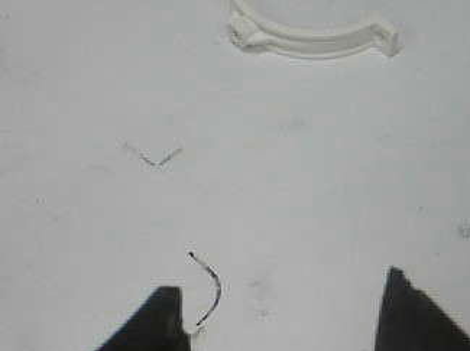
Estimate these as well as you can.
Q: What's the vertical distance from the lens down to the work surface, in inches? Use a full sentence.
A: The camera is 13.2 inches above the work surface.
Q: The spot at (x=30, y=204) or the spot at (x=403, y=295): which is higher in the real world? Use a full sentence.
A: Of the spot at (x=30, y=204) and the spot at (x=403, y=295), the spot at (x=403, y=295) is higher.
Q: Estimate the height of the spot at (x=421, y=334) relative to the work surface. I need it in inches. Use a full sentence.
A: The spot at (x=421, y=334) is 9.4 inches above the work surface.
